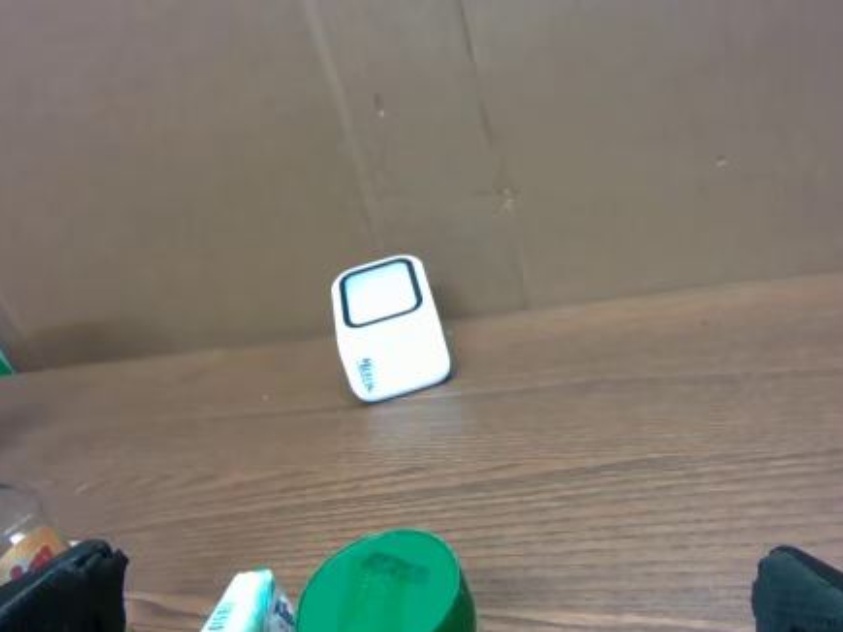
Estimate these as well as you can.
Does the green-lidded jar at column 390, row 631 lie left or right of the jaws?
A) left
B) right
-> A
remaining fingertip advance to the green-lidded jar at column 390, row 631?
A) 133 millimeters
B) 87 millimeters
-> B
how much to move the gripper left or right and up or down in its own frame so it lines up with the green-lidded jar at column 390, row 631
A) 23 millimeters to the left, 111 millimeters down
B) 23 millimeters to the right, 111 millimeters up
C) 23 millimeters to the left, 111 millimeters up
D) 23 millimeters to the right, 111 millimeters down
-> A
